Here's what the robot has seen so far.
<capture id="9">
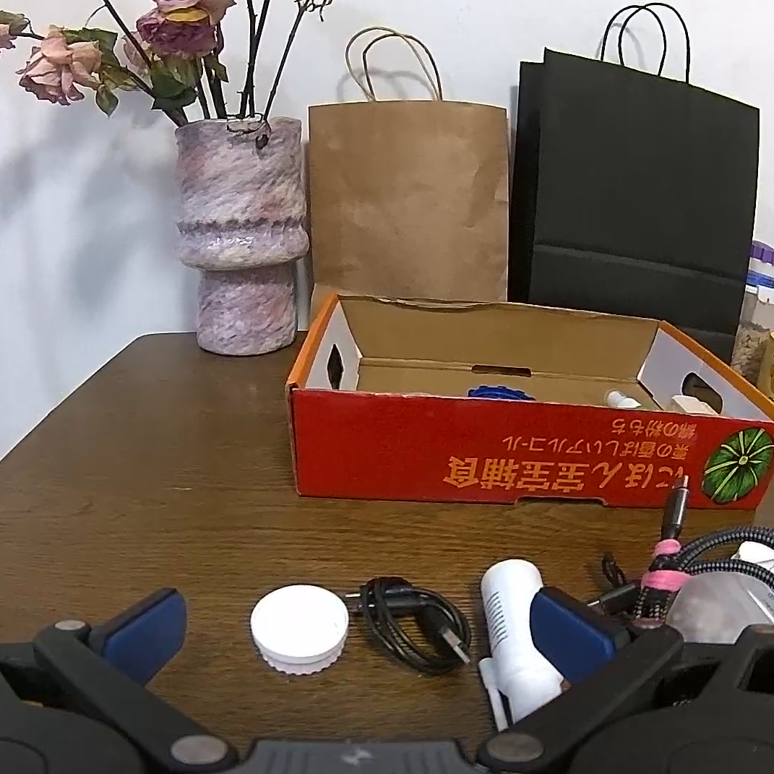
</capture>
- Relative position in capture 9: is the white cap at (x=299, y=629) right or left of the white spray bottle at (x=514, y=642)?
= left
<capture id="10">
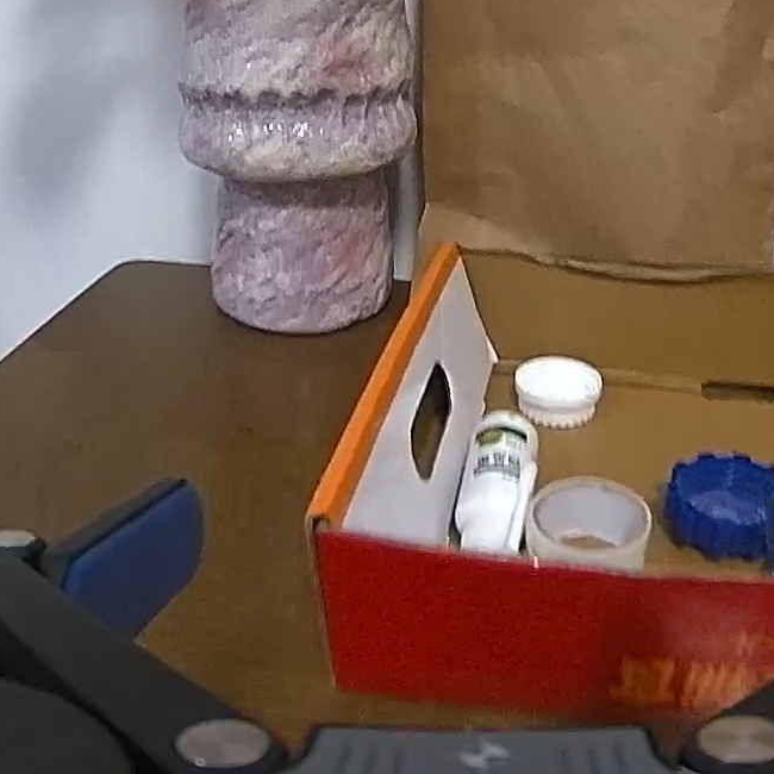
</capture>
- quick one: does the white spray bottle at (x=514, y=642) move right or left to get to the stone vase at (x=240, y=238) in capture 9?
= left
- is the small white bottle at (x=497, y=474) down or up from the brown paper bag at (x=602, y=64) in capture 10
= down
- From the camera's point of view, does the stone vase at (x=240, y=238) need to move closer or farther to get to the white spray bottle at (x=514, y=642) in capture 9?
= closer
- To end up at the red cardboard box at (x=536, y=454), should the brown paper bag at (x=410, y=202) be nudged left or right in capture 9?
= right
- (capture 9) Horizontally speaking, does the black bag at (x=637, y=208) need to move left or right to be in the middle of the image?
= left
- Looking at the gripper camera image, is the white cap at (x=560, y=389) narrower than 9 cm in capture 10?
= Yes
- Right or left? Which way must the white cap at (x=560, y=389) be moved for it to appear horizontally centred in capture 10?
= left
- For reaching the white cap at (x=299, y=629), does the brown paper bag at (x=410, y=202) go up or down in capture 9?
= down
